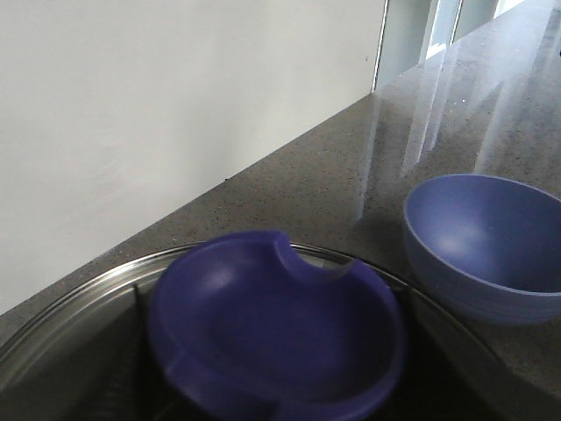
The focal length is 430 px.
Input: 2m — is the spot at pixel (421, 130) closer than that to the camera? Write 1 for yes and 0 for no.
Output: 1
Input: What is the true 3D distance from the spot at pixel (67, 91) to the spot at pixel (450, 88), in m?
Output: 0.648m
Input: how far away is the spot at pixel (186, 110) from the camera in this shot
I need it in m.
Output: 0.412m
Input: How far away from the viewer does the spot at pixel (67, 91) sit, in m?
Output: 0.315m
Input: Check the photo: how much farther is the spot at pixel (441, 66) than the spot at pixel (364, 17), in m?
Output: 0.243m
